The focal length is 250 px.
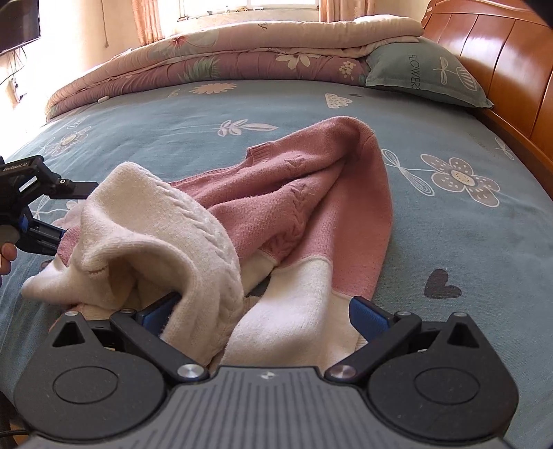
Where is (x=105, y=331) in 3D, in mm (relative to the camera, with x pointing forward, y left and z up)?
(73, 56, -33)

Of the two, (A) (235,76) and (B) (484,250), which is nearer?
(B) (484,250)

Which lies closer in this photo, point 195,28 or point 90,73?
point 90,73

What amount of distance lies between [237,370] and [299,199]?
0.19 metres

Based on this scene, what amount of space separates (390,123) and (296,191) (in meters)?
0.40

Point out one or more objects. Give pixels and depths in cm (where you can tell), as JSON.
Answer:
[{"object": "grey-green pillow", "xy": [425, 76], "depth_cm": 55.3}, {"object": "folded floral quilt", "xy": [242, 59], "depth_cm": 76.0}, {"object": "wooden headboard", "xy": [501, 62]}, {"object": "sweater", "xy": [311, 193], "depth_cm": 24.5}]

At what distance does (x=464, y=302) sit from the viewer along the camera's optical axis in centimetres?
18.6

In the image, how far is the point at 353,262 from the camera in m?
0.22

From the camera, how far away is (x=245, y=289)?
0.689ft

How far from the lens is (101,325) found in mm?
74

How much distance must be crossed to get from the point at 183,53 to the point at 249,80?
30.7 cm

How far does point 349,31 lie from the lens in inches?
25.03

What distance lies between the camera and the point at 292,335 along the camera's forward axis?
136 millimetres

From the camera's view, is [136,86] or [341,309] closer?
[341,309]

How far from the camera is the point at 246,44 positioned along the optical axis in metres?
0.73

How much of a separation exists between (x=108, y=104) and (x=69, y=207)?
28.95 inches

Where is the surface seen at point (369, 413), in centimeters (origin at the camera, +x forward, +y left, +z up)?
(4.2, -2.2, -3.7)

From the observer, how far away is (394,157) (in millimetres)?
371
